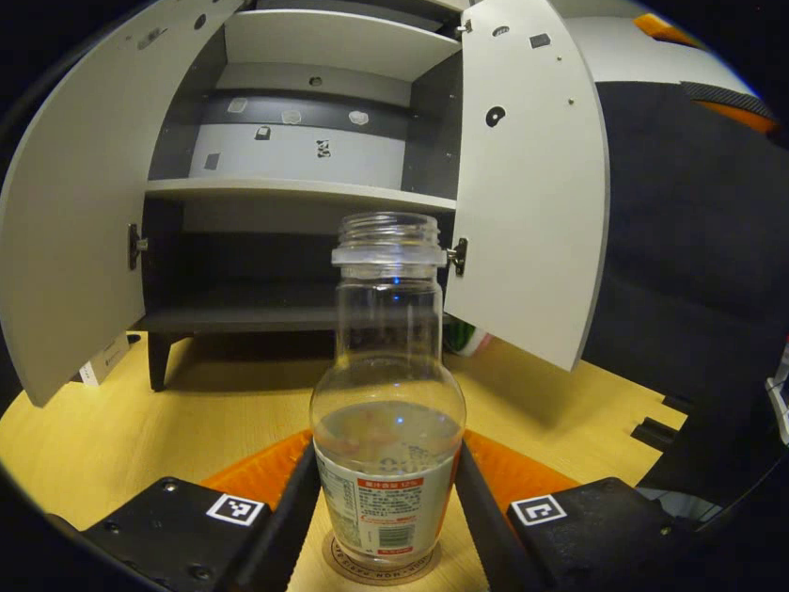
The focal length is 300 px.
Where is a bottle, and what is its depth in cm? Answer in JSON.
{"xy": [387, 402], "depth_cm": 10.0}
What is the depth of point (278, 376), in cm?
46.7
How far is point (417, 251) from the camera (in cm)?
10.1
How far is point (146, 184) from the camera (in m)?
0.254
